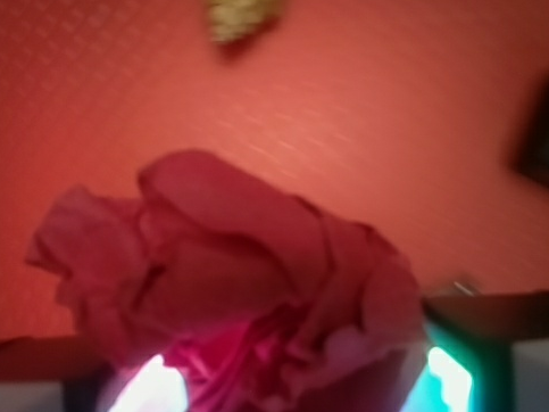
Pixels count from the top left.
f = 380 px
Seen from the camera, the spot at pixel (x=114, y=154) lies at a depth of 14.7 centimeters.
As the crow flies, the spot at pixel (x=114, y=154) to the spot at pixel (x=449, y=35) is 13.9 centimeters.
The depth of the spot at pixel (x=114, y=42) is 14.4 centimeters.
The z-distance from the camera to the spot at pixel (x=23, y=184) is 14.7 centimeters.
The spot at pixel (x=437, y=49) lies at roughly 14.5 centimeters from the camera.
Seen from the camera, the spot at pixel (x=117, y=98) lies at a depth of 14.5 centimeters.
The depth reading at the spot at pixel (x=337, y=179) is 14.8 centimeters.
